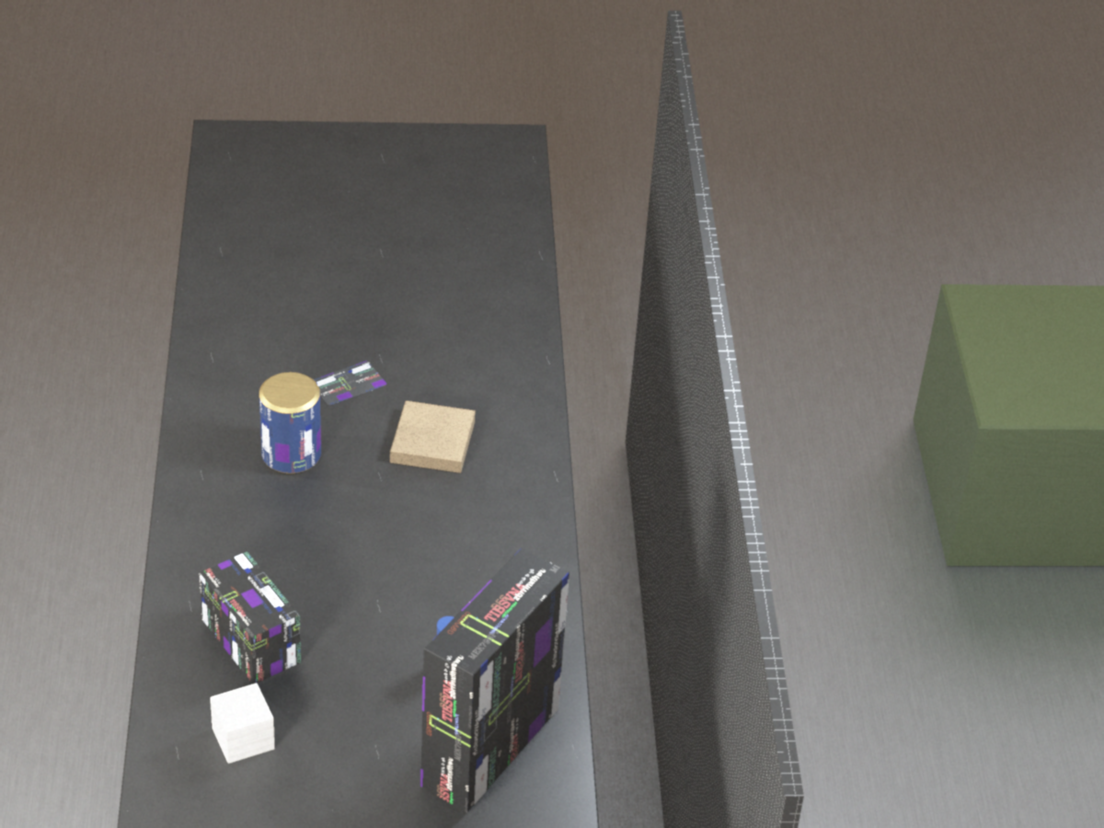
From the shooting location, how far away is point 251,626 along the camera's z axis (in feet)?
8.79

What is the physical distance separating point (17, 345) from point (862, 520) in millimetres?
1474

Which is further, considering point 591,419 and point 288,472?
point 591,419

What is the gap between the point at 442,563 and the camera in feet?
9.44

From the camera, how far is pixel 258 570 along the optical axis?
107.97 inches

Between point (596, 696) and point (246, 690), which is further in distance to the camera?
point (596, 696)

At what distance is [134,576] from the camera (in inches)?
146.89

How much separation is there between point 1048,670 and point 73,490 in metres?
1.57

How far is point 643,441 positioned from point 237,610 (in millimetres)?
1160

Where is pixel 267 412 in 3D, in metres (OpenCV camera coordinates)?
(-0.348, -0.002, 2.917)

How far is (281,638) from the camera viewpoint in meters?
2.70

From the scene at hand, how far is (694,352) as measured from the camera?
10.238ft

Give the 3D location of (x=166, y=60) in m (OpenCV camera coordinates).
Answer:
(-0.768, -0.706, 4.765)

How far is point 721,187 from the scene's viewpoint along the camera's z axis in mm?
4551

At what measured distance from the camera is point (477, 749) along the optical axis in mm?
2551

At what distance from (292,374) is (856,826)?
1.11 meters

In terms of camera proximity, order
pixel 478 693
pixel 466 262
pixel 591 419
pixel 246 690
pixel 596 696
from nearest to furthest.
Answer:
pixel 478 693
pixel 246 690
pixel 466 262
pixel 596 696
pixel 591 419
